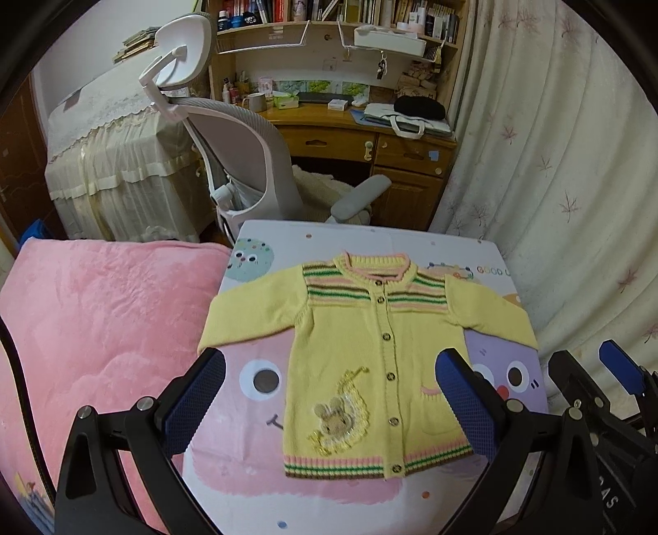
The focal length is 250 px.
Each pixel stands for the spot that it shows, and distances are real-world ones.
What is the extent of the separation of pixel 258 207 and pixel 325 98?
37.73 inches

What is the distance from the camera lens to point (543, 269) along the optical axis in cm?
45.6

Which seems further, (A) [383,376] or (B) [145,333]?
(B) [145,333]

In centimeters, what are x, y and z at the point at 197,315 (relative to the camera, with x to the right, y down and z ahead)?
(-32.0, 8.8, 56.2)

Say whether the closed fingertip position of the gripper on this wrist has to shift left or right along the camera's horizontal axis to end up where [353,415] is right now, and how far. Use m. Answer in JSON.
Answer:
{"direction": "right", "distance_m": 0.039}

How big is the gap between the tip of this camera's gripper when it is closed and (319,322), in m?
0.298

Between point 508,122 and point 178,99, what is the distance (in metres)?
0.941

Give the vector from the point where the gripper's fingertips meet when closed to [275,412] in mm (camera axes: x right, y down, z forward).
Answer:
(-78, 164, 206)

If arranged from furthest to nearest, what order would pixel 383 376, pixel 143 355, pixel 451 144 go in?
pixel 451 144
pixel 143 355
pixel 383 376

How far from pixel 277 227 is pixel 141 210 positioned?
1146 mm

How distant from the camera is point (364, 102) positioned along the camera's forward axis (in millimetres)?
1091

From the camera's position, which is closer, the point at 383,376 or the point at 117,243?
the point at 383,376

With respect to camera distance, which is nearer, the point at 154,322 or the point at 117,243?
the point at 154,322

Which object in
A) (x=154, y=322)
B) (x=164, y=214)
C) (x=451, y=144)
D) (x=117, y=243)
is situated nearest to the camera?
(x=154, y=322)

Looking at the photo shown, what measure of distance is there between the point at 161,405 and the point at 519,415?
122 millimetres

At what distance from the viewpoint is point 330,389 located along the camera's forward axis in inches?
14.02

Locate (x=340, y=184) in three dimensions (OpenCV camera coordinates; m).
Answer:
(0.053, -0.382, 0.971)

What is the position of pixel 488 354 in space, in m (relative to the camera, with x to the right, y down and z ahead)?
(0.310, 0.144, 0.400)

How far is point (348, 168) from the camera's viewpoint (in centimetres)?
104.8

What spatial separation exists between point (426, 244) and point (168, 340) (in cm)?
66.4

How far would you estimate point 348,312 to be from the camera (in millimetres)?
438

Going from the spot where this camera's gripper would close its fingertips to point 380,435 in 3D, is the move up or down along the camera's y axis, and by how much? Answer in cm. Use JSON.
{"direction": "down", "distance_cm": 19.1}

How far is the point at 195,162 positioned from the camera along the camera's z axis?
1137 mm

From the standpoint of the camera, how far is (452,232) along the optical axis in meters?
1.026

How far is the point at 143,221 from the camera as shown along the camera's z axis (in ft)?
3.934

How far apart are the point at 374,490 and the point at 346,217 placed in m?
0.575

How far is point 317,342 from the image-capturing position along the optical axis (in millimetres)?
403
